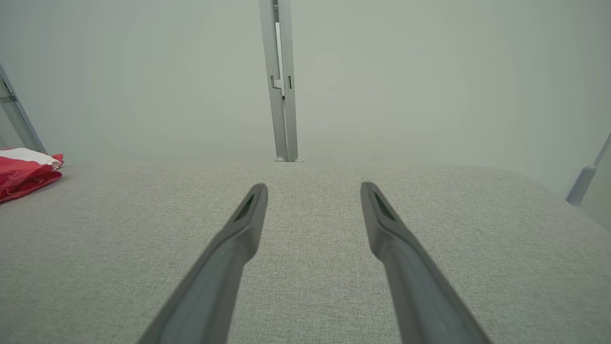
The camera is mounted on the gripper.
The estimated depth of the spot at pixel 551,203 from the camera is 13.6 in.
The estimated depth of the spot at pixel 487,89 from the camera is 24.9 in.
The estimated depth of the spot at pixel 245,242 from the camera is 3.2 in.
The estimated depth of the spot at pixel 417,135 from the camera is 28.1 in.
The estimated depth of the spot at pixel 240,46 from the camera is 26.2 in.
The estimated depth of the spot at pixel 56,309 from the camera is 8.2 in.
